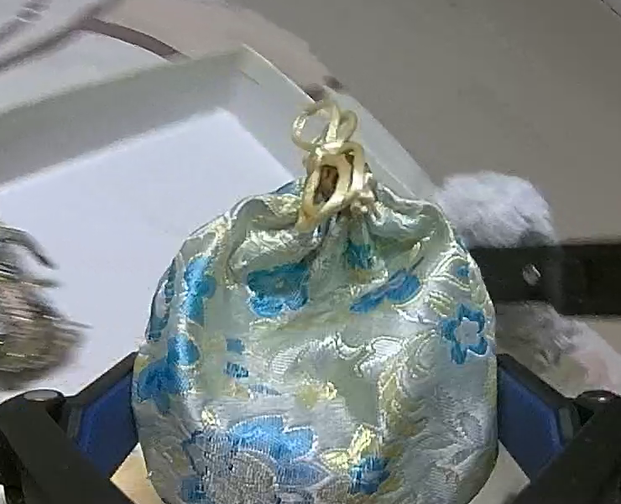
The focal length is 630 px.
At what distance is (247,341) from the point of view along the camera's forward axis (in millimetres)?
118

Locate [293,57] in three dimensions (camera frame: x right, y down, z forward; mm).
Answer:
(-12, -134, 417)

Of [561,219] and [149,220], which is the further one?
[561,219]

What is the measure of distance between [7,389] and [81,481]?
18.8 cm

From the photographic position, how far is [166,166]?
13.48 inches

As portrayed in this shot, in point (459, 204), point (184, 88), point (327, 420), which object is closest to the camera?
point (327, 420)

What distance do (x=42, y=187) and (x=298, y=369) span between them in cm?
23.7

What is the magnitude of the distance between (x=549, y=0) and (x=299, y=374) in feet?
2.81

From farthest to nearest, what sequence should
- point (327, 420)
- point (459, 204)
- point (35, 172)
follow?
1. point (35, 172)
2. point (459, 204)
3. point (327, 420)

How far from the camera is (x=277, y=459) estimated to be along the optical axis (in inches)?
4.25

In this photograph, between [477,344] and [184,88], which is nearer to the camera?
[477,344]

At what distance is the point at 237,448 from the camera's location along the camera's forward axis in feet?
0.35

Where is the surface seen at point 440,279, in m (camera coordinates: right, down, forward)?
(0.026, 0.006, 0.123)

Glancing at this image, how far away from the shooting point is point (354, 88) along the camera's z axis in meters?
0.49

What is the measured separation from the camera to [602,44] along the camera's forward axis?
0.78 meters

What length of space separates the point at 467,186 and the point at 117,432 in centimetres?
13.5

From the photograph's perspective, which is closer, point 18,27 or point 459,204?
point 459,204

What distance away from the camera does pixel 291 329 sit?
0.395 ft

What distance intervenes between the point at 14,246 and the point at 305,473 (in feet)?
0.59

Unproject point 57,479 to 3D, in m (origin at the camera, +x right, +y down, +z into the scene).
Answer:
(-0.033, 0.030, 0.075)

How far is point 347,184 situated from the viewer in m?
0.13

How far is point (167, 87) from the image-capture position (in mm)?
341

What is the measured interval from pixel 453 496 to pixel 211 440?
50mm
